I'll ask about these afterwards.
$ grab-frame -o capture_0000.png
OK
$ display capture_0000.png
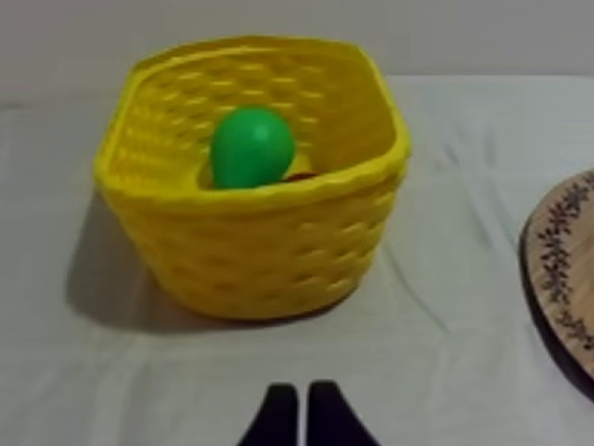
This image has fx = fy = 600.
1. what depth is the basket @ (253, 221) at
31.3cm.
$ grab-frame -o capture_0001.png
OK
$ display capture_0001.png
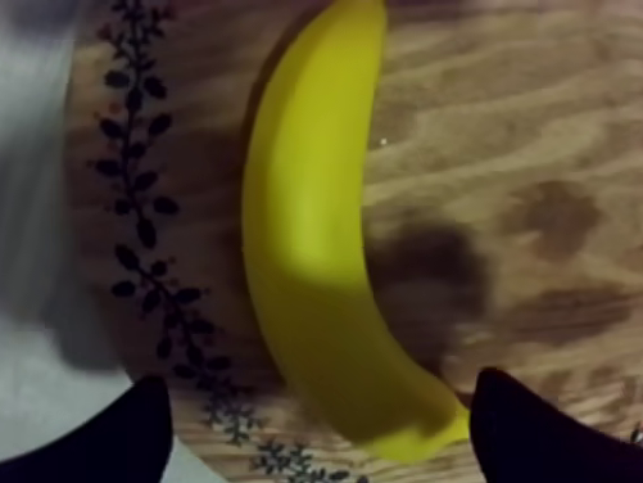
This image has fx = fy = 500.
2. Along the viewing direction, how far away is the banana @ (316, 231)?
13.6cm.
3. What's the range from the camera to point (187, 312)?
15.8cm.
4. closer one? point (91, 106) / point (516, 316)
Point (91, 106).
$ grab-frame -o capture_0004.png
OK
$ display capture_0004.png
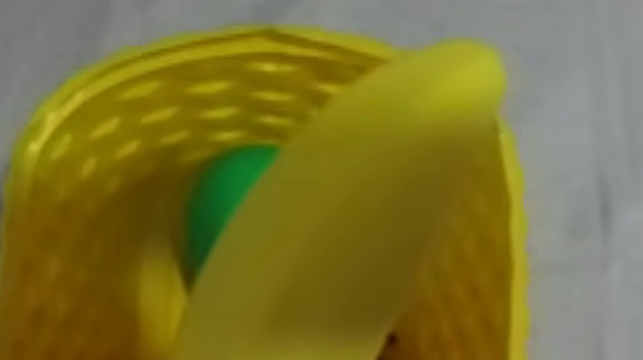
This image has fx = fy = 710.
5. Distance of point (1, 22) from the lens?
39.9cm.
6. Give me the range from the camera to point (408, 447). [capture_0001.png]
16.2cm.
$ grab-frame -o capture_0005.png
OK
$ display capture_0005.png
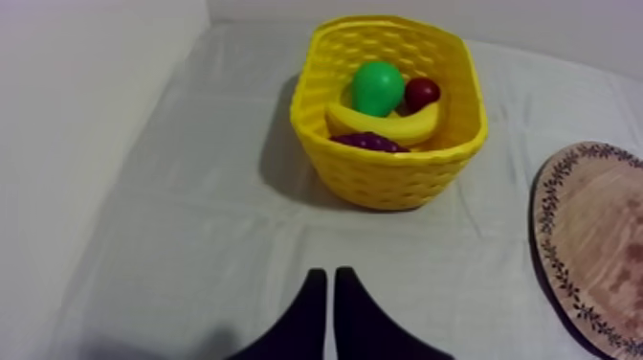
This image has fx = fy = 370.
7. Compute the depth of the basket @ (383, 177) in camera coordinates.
33.6cm.
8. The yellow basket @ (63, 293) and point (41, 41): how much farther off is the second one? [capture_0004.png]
11.7cm.
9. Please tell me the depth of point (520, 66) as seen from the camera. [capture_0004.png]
40.1cm.
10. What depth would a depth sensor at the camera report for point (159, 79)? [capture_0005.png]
52.5cm.
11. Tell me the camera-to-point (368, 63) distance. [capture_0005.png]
45.7cm.
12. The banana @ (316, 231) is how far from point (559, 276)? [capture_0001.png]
9.8cm.
